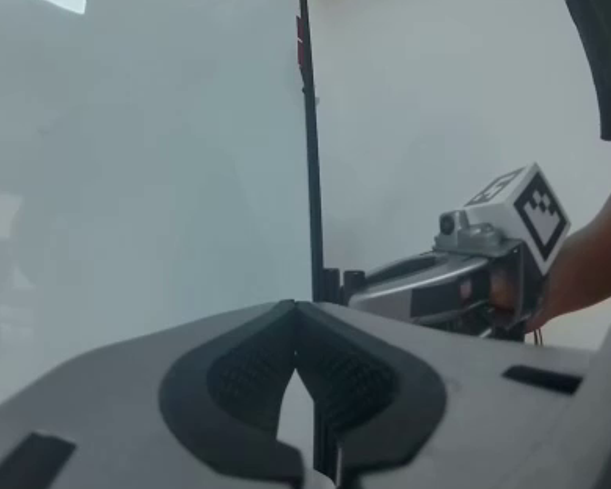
Please tell me the depth of the surface at (394, 207) as seen from the camera. No need to be exact.
Answer: 77 centimetres
Distance of the surface at (245, 179) from the lens? No need to be exact.
Answer: 22 centimetres
does the surface at (209, 144) sit closer to the lens than the surface at (270, 213) does
Answer: yes
Please compute the straight-line distance between the surface at (270, 213) and the surface at (408, 317). No need to be exact.
Answer: 16 centimetres
Please give distance of the surface at (306, 273) from the surface at (394, 207). No need to be exact.
Answer: 59 centimetres
Let me check the distance from the surface at (245, 179) to the surface at (209, 144). No need to be exact.
Answer: 5 centimetres
